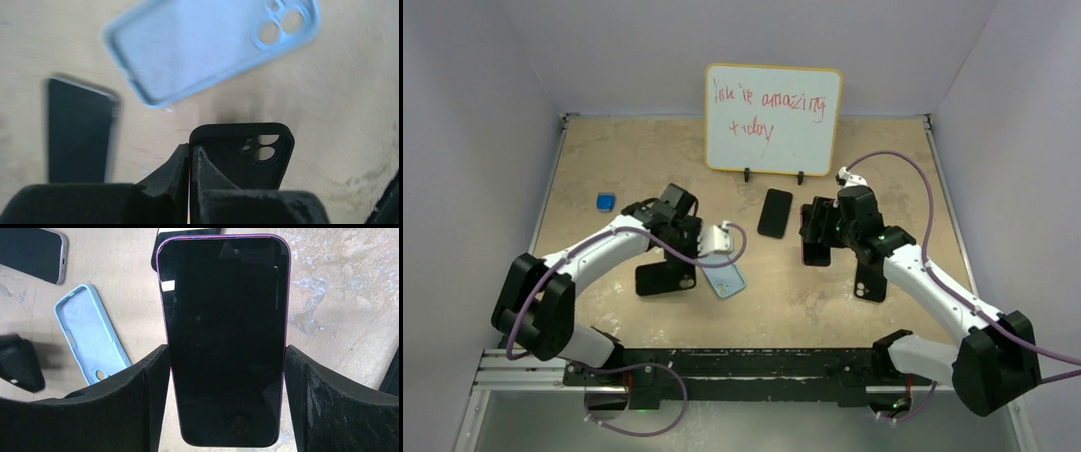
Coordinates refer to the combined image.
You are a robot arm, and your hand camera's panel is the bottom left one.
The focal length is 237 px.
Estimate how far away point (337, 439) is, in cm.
7.5
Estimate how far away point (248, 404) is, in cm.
15.3
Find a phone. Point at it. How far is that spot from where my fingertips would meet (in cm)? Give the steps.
Where the fingertips would meet: pixel (227, 349), depth ≈ 15.0 cm
Phone: pixel (224, 327), depth ≈ 13.5 cm
Ahead = object depth − fingertip depth = 13.5 − 15.0 = -1.5 cm
Right of the fingertips ≈ -0.2 cm
Down from the fingertips ≈ -1.4 cm
Straight-line distance = √(ahead² + right² + down²) = √((-1.5)² + (-0.2)² + (-1.4)²) = 2.1 cm
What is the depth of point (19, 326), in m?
0.376
